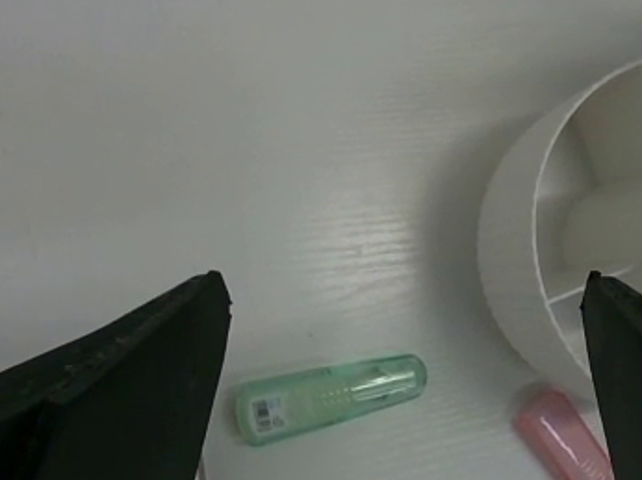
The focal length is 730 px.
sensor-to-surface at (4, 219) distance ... 330 millimetres
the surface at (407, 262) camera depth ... 345 millimetres
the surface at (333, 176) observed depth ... 345 millimetres
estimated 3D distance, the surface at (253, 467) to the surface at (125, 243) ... 113 millimetres
